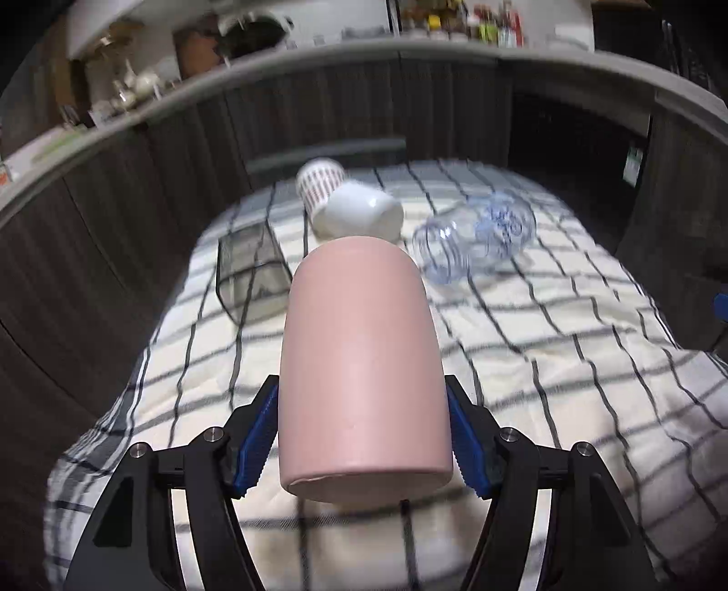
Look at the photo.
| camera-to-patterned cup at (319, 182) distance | 31.9 centimeters |
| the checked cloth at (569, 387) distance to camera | 16.2 centimeters |
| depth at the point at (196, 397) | 19.4 centimeters |
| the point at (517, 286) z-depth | 24.4 centimeters |
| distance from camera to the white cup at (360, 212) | 26.5 centimeters |
